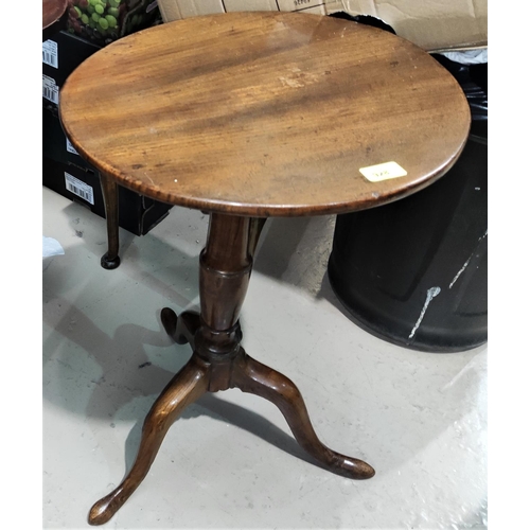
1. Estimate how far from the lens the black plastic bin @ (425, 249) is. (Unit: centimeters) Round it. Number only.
147
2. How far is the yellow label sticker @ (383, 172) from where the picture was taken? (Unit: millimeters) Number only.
1070
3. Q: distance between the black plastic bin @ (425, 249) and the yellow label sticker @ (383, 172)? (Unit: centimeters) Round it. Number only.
42
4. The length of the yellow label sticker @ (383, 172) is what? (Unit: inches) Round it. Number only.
2
